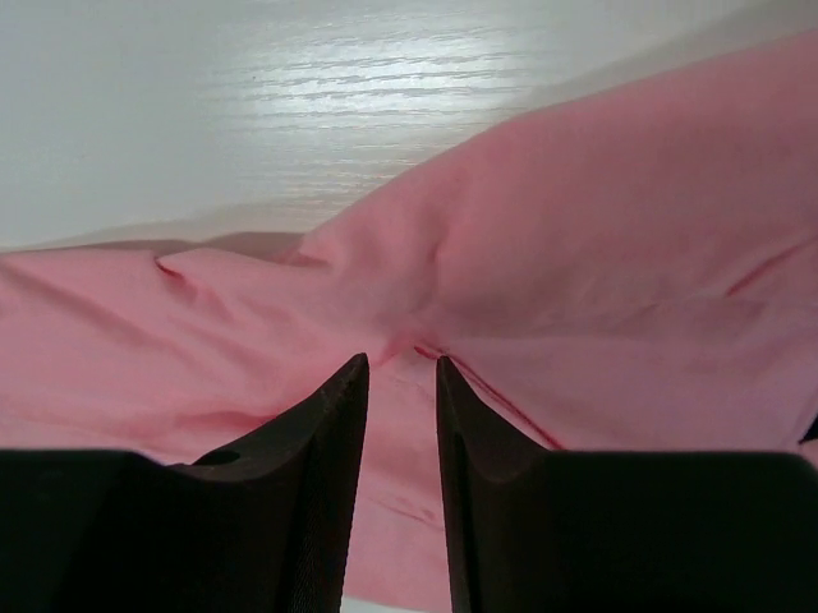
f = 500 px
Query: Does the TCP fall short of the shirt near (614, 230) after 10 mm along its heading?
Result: Yes.
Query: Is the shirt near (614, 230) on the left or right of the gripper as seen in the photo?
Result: Right.
